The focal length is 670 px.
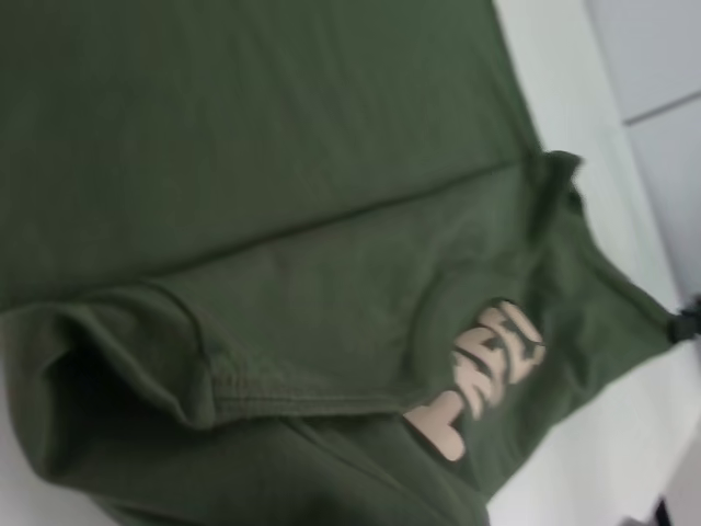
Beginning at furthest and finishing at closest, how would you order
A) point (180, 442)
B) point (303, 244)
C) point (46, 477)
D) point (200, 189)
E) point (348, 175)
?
point (348, 175) → point (303, 244) → point (200, 189) → point (180, 442) → point (46, 477)

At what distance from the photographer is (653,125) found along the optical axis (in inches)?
35.14

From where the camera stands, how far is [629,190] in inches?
33.59

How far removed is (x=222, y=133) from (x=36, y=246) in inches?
4.20

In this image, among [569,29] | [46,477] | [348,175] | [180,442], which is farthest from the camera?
[569,29]

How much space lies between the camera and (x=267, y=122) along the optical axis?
1.052 feet

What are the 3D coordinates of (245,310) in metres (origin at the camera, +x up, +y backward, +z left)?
(-0.018, -0.275, 0.040)

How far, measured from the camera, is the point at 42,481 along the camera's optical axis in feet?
0.63

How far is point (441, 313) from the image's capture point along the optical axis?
1.302 feet

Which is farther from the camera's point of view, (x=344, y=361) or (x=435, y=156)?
(x=435, y=156)

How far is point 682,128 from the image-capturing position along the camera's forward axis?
87.3 centimetres

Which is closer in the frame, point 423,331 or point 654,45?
point 423,331

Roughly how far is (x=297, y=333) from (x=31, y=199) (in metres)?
0.12

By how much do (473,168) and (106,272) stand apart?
1.081ft

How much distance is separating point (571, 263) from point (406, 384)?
30.3cm

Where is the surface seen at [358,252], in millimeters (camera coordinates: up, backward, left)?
(8, -347, -8)

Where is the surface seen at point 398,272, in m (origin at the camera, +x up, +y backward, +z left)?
(-0.003, -0.374, -0.031)

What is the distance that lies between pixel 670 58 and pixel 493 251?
56.1 cm

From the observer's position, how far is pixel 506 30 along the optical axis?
0.64m

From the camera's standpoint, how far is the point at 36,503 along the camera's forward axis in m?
0.19

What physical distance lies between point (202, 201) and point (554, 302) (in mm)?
353

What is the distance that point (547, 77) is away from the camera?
710 millimetres

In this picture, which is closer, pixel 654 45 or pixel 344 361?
pixel 344 361
